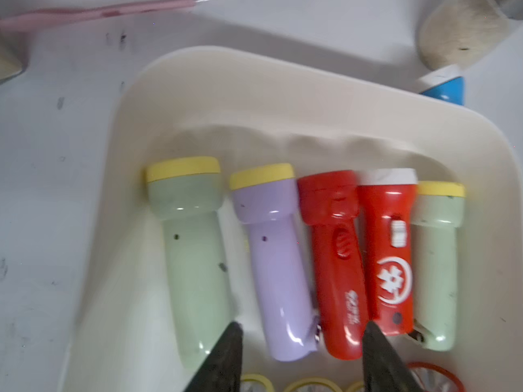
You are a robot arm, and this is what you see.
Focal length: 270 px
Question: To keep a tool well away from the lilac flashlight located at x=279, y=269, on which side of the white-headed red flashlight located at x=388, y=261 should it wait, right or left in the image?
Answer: right

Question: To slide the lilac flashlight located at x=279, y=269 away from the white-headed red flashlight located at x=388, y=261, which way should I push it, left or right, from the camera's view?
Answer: left

